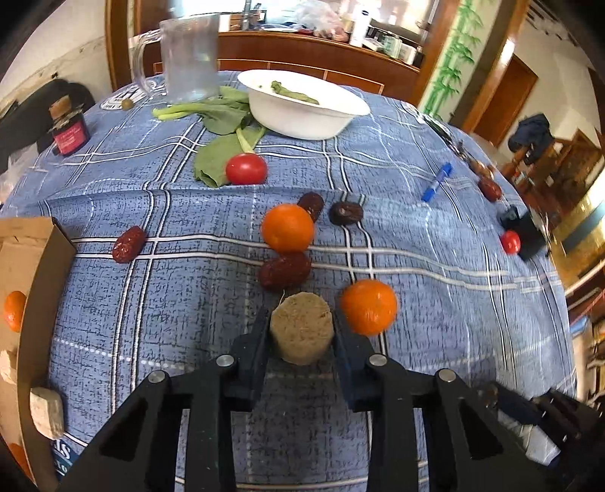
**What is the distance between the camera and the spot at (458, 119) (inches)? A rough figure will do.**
Roughly 27 inches.

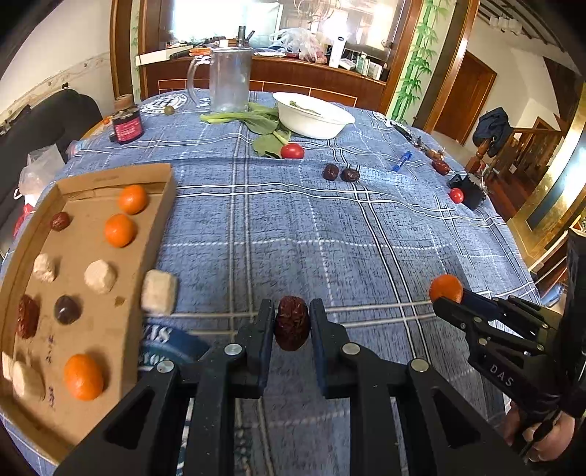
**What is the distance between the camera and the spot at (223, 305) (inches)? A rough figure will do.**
Roughly 7 inches.

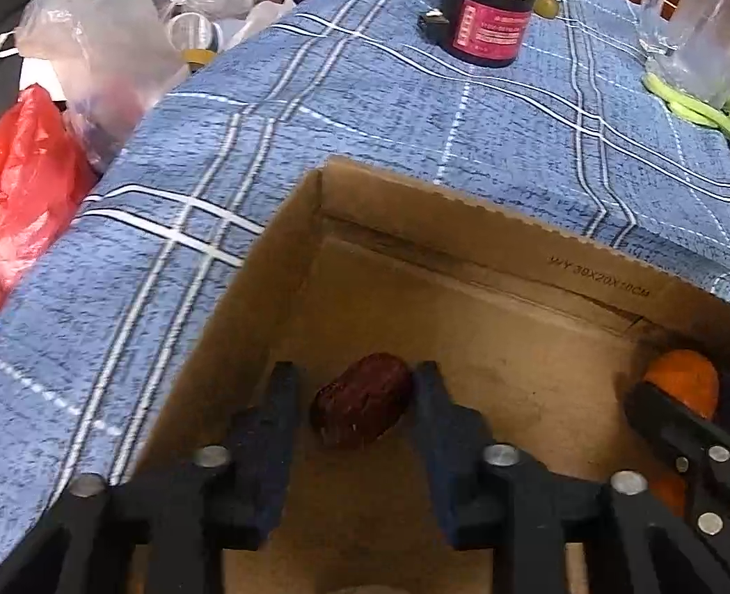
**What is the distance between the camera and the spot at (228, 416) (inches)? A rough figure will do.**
Roughly 5 inches.

